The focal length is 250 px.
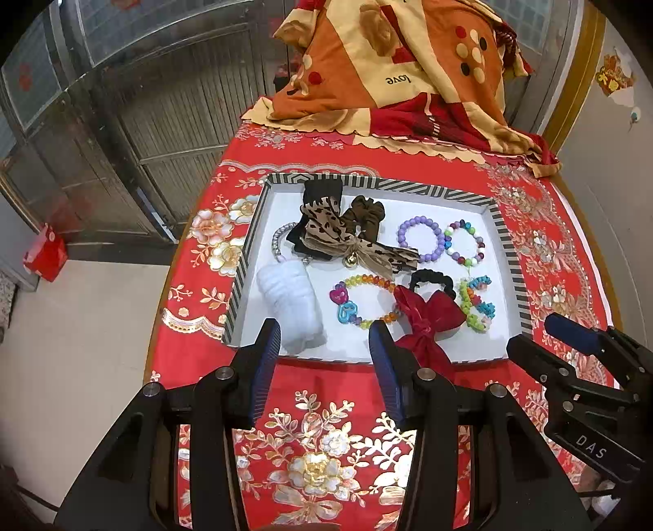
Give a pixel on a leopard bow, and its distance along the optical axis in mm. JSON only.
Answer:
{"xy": [346, 240], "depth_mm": 270}

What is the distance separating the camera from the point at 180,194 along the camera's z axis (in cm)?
99.8

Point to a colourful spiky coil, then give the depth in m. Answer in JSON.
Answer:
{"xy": [475, 304], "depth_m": 0.255}

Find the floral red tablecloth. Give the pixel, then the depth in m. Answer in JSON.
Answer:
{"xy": [318, 445], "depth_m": 0.195}

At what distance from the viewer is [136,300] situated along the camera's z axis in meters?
1.128

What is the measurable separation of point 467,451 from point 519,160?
1.917 ft

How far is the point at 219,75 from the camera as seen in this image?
0.539 metres

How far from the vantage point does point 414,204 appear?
332 millimetres

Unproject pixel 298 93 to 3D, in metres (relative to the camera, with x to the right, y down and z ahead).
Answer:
(-0.053, -0.373, 0.448)

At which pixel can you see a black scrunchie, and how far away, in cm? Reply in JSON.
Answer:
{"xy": [447, 281], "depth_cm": 26.5}

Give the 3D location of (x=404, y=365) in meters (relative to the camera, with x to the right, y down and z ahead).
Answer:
(0.030, 0.036, 0.085)

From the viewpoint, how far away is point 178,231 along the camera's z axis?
1222 millimetres

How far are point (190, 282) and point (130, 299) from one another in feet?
4.248

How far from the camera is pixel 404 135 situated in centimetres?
41.4

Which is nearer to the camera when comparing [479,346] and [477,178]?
[479,346]

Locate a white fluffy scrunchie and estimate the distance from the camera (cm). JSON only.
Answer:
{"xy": [291, 306], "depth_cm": 22.3}

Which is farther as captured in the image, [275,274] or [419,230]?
[419,230]

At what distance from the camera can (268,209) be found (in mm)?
325

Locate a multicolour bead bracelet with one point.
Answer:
(465,242)

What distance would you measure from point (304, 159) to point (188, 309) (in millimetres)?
289

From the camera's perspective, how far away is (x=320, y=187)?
302 millimetres

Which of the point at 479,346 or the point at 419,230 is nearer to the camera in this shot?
the point at 479,346

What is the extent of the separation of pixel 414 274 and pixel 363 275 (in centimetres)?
5.7
